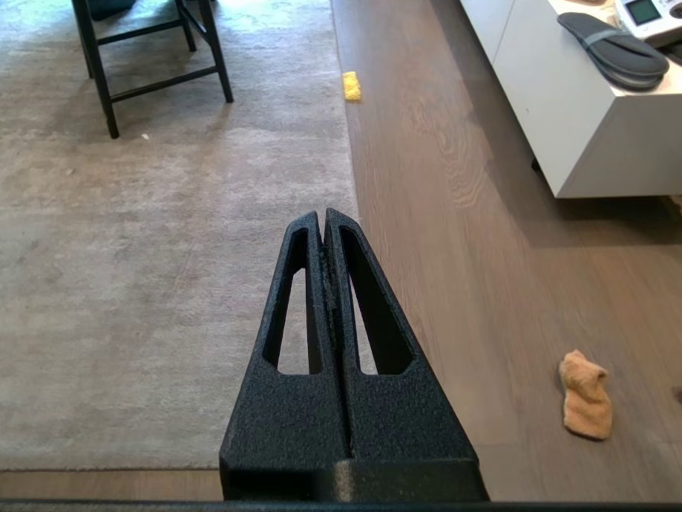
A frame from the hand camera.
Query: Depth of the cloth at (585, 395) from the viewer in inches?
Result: 37.2 inches
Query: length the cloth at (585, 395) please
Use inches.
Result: 6.7 inches
